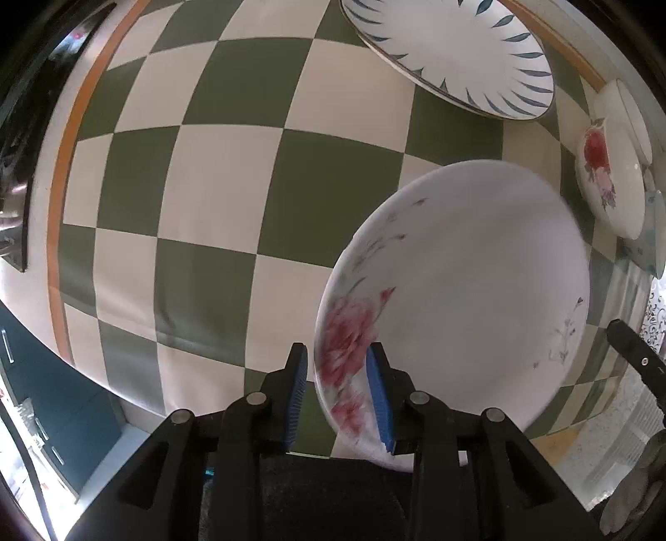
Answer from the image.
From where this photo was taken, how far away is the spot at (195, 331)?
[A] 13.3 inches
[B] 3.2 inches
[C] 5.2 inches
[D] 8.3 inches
[D] 8.3 inches

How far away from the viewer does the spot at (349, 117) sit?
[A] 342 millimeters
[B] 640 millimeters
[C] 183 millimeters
[C] 183 millimeters

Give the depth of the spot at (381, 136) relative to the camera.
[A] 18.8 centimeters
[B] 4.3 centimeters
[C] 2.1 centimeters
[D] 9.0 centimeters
[A] 18.8 centimeters

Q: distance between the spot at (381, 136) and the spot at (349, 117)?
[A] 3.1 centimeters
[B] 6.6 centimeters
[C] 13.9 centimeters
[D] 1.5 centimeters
[A] 3.1 centimeters

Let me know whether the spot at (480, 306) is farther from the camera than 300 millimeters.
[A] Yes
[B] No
[B] No

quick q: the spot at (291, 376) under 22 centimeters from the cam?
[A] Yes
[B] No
[A] Yes

